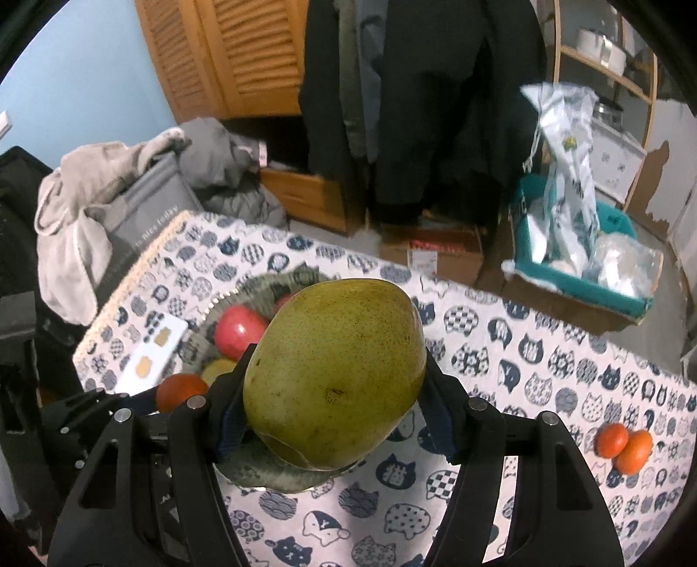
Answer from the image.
Prompt: Compare the spot at (x=528, y=138) with the spot at (x=237, y=103): which one is closer to the camera?
Response: spot at (x=528, y=138)

Prompt: Does the spot at (x=157, y=94) appear closer to the camera than the spot at (x=334, y=305) in this picture?
Response: No.

Prompt: How far away does the spot at (x=280, y=245) sit from the point where this was shot? I need it in cm. Roughly is fine.
Response: 39

Prompt: depth from camera for the spot at (x=486, y=338)
I need it in cm. Roughly is fine.
Response: 25

Prompt: Estimate the camera's range to the spot at (x=137, y=271). I need it in cm. Roughly is fine.
Response: 41

Prompt: How distant is the spot at (x=528, y=138) from the spot at (x=280, y=245)? I need it in cm. Roughly is fine.
Response: 46

